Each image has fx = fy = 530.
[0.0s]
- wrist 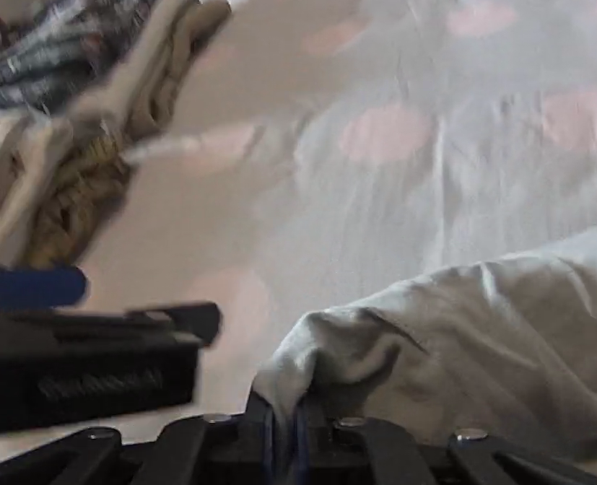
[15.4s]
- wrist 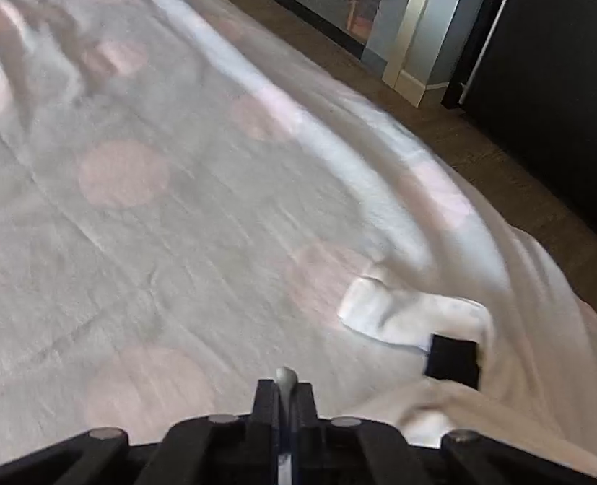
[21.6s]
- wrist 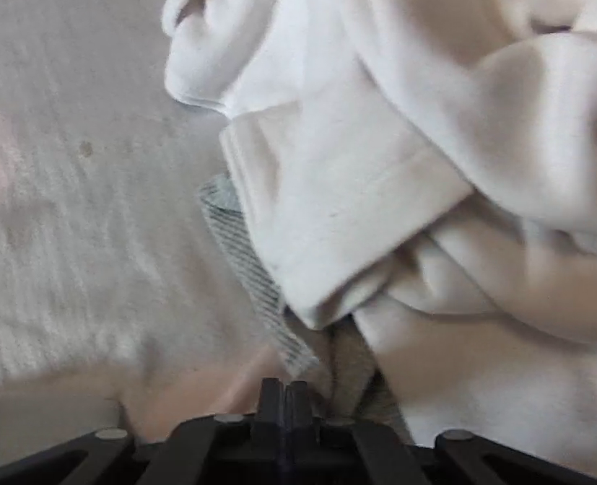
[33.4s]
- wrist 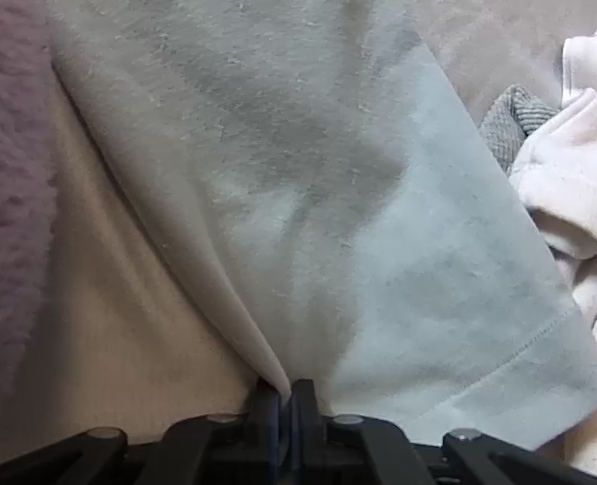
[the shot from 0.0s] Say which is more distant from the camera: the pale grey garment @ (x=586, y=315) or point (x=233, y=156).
Of the pale grey garment @ (x=586, y=315) and point (x=233, y=156), the more distant from the viewpoint is point (x=233, y=156).
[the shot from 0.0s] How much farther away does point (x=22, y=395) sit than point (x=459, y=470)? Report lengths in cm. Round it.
The depth of point (x=22, y=395) exceeds that of point (x=459, y=470) by 3 centimeters.
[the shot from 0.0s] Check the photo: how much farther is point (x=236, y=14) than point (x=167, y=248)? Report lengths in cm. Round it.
The additional distance from the camera to point (x=236, y=14), beyond point (x=167, y=248), is 28 centimeters.
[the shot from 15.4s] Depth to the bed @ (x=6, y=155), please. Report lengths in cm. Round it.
From where the picture was taken, the bed @ (x=6, y=155) is about 39 centimeters away.
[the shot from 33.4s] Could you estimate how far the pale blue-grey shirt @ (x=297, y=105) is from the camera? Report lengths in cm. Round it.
The estimated depth of the pale blue-grey shirt @ (x=297, y=105) from the camera is 16 centimeters.
